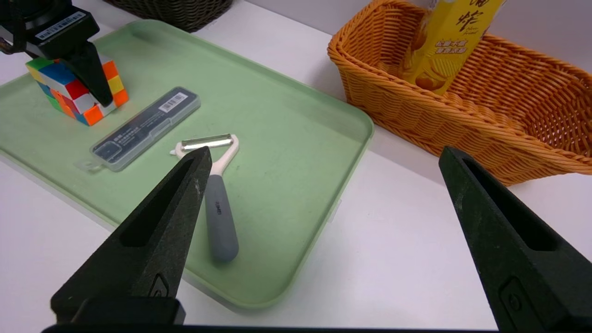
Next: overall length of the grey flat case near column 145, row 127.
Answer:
12.4 centimetres
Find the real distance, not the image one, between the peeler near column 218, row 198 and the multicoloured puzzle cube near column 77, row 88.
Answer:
18.0 centimetres
